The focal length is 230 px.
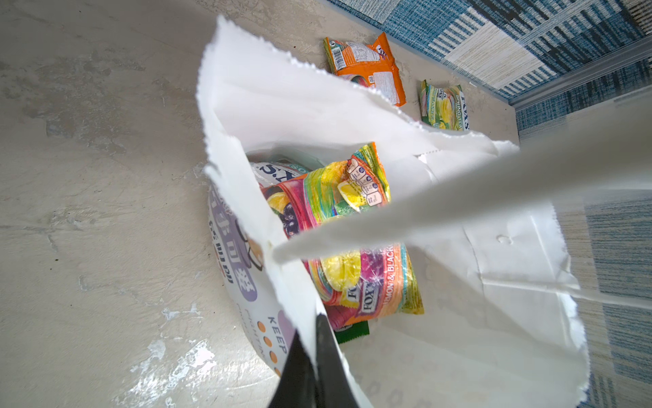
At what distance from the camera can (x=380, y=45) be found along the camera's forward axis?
0.461 meters

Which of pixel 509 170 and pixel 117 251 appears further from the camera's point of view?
pixel 117 251

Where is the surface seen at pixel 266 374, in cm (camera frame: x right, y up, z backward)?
(-6.1, -21.8, -30.0)

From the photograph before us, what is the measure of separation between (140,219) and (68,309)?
4.01 inches

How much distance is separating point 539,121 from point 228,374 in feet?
3.293

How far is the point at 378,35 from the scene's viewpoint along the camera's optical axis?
50.6 cm

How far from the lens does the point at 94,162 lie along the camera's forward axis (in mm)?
259

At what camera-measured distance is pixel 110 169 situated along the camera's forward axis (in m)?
0.265

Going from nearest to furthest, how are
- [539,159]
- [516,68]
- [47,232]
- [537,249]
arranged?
[539,159], [537,249], [47,232], [516,68]

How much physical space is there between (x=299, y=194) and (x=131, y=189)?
227mm

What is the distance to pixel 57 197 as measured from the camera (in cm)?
24.2

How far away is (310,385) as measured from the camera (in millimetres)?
61

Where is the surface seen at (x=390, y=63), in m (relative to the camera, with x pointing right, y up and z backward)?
(0.154, 0.250, -0.453)

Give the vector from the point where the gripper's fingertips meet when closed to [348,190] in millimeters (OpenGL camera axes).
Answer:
(27, 56, -73)

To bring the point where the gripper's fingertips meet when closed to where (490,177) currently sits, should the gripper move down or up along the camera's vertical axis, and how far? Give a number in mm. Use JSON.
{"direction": "up", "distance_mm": 55}

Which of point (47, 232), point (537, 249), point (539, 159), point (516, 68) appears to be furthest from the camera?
point (516, 68)

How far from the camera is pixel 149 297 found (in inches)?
10.29

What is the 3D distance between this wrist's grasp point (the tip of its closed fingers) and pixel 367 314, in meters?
0.100

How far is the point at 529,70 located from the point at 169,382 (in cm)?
100.9

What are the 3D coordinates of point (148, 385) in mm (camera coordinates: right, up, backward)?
(-179, -193, -249)

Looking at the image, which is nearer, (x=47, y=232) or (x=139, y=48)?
(x=47, y=232)

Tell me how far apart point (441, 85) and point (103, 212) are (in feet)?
2.319

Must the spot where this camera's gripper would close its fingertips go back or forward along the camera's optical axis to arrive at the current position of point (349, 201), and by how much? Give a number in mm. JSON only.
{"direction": "forward", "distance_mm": 71}

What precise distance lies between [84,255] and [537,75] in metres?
1.053

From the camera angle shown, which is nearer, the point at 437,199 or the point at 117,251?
the point at 437,199

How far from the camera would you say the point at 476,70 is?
644mm

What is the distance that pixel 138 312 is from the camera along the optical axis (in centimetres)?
25.5
